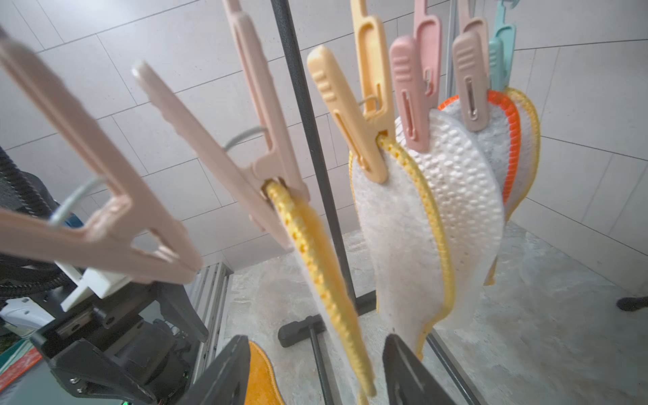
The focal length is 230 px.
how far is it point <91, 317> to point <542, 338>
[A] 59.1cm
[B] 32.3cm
A
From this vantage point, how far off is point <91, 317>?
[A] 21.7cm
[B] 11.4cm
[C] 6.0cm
A
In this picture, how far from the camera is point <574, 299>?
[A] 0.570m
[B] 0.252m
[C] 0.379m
C
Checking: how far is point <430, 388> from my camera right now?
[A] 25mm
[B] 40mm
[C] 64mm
C
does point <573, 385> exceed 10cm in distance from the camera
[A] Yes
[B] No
A
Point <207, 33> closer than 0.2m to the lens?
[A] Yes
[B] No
B
